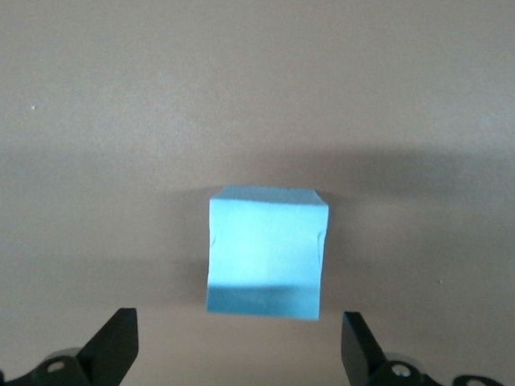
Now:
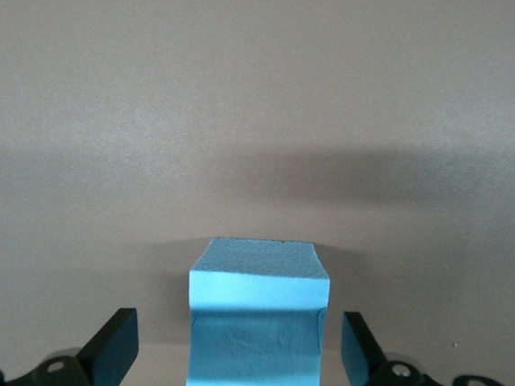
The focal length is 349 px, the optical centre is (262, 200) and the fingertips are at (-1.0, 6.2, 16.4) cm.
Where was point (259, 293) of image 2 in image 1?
[269, 218]
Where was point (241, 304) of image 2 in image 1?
[253, 228]
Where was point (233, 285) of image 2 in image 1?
[247, 212]
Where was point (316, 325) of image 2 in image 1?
[316, 246]
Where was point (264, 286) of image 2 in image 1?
[273, 213]
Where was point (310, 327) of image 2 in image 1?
[312, 248]
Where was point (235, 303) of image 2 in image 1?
[248, 227]
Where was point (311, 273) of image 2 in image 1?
[313, 203]
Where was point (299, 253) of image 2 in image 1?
[302, 194]
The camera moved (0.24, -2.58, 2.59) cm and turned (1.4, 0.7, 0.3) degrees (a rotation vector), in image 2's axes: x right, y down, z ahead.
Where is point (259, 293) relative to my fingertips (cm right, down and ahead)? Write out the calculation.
Match in image 1: (269, 218)
Lens distortion: small
Without the rotation = (269, 218) rotated by (-1.4, -0.7, -0.3) degrees = (265, 227)
Shift in y = 227 - 293 = -66 px
Pixels from centre = 227 - 200 = 27 px
Depth = (focal length * move down - pixels from centre * move ahead) / shift = (349 * (-2.58) - 27 * 2.59) / (-66) = (-900.42 - 69.93) / (-66) = -970.35 / (-66) = 14.7 cm
Right of the camera = (x - centre x) * depth / focal length = (259 - 262) * 14.7 / 349 = -0.1 cm
Down from the camera = (y - centre y) * depth / focal length = (293 - 200) * 14.7 / 349 = 3.9 cm
From the fingertips = (right, down, depth) - fingertips = (-0.1, 3.9, 14.7) - (-1.0, 6.2, 16.4) = (0.9, -2.3, -1.7) cm
Would the fingertips close on that exact spot? no
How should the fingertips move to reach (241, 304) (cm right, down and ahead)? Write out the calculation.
Match in image 1: (253, 228)
Lens distortion: small
Without the rotation = (253, 228) rotated by (-1.4, -0.7, -0.3) degrees = (249, 237)
Shift in y = 237 - 304 = -67 px
Pixels from centre = 237 - 200 = 37 px
Depth = (focal length * move down - pixels from centre * move ahead) / shift = (349 * (-2.58) - 37 * 2.59) / (-67) = (-900.42 - 95.83) / (-67) = -996.25 / (-67) = 14.9 cm
Right of the camera = (x - centre x) * depth / focal length = (241 - 262) * 14.9 / 349 = -0.9 cm
Down from the camera = (y - centre y) * depth / focal length = (304 - 200) * 14.9 / 349 = 4.4 cm
From the fingertips = (right, down, depth) - fingertips = (-0.9, 4.4, 14.9) - (-1.0, 6.2, 16.4) = (0.1, -1.8, -1.5) cm
Would the fingertips close on that exact spot? no
